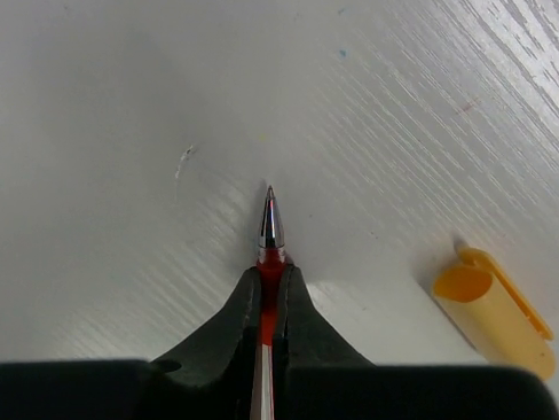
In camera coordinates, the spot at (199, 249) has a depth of 15.0 cm.
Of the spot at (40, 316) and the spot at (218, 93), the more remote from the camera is the spot at (40, 316).
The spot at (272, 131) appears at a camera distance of 13.3 cm.
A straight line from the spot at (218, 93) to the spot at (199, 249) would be 5.1 cm long.
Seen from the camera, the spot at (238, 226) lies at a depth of 14.5 cm.
